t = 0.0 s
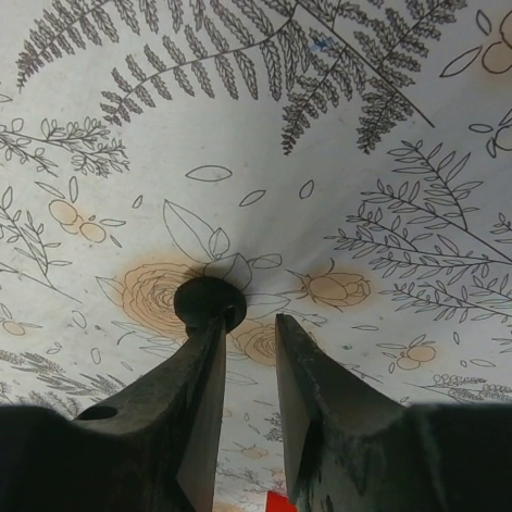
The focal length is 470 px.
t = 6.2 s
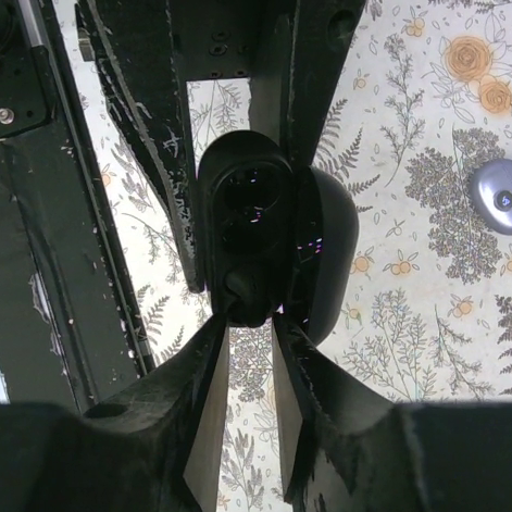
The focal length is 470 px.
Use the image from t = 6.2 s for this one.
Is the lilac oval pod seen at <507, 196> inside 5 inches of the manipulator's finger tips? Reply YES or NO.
NO
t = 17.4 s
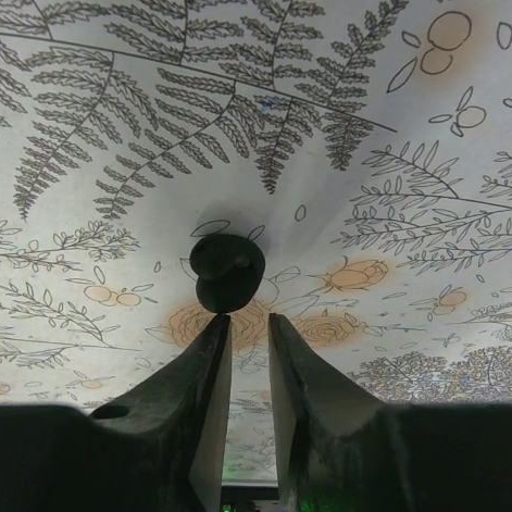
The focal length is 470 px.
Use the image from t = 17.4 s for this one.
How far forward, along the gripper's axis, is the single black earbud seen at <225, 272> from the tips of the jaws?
0.3 inches
